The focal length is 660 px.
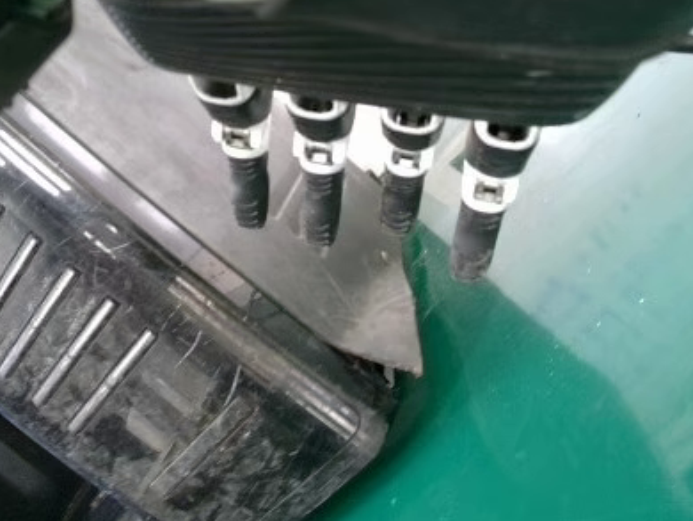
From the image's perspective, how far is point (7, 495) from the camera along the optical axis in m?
0.58

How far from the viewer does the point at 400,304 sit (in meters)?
0.27

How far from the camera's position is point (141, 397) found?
238mm

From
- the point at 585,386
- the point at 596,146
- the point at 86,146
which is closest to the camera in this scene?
the point at 585,386

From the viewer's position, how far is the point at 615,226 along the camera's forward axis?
0.23m

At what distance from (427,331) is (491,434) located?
0.10 m

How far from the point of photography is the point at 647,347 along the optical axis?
0.577 feet

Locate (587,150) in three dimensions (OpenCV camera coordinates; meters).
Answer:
(0.110, -0.051, 0.289)

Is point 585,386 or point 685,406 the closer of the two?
point 685,406

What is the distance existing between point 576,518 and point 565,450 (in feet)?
0.08

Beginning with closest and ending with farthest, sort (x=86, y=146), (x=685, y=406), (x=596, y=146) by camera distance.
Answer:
(x=685, y=406) < (x=86, y=146) < (x=596, y=146)

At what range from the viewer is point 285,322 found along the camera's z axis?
240 millimetres

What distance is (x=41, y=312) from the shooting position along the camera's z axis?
0.749ft

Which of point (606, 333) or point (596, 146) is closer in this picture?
point (606, 333)

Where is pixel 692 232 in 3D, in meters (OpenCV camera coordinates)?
(0.108, -0.009, 0.192)

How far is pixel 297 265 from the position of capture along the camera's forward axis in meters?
0.25

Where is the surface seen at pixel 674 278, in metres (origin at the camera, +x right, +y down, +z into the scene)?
(0.098, 0.005, 0.185)

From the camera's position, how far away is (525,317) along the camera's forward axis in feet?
0.80

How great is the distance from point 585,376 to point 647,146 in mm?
111

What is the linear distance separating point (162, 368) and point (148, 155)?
8.0 centimetres

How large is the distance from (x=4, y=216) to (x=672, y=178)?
0.24 m
